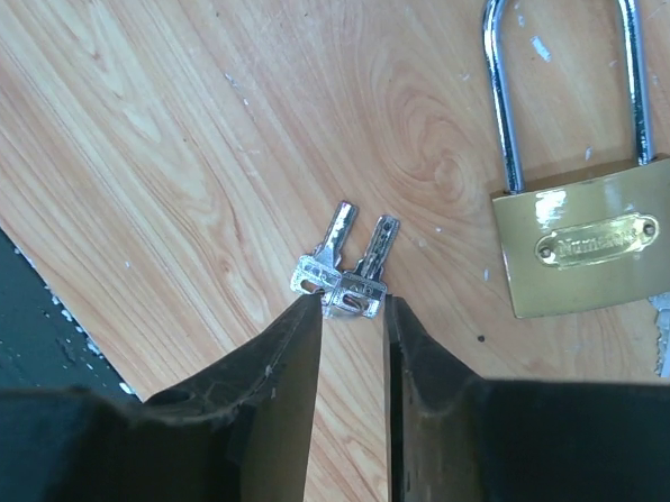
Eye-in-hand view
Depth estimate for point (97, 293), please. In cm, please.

Roughly 20.8cm from the viewpoint.

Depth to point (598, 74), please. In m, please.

0.148m, roughly.

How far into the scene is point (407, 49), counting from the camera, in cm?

Maybe 15.6cm.

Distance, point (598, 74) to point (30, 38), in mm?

Roughly 196mm.

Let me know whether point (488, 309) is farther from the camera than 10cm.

yes

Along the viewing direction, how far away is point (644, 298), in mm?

I'd estimate 153mm.

